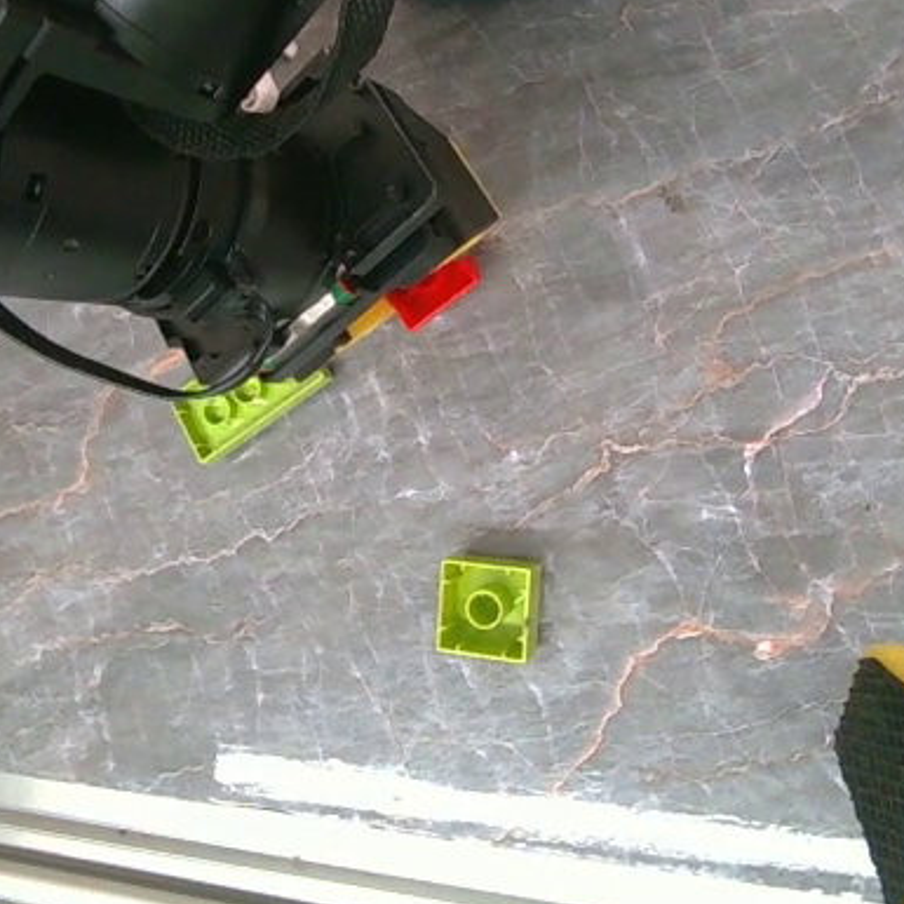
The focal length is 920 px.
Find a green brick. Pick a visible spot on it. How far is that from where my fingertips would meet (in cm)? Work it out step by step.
Where the fingertips would meet: pixel (407, 687), depth ≈ 9.3 cm
Green brick: pixel (491, 595), depth ≈ 31.3 cm
Forward = object depth − fingertip depth = 31.3 − 9.3 = 22.0 cm
Right of the fingertips ≈ 3.0 cm
Down from the fingertips ≈ 5.1 cm
Straight-line distance = √(forward² + right² + down²) = √(22.0² + 3.0² + 5.1²) = 22.8 cm
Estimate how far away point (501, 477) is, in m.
0.34
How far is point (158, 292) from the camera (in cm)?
21.8
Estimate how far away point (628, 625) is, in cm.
31.7
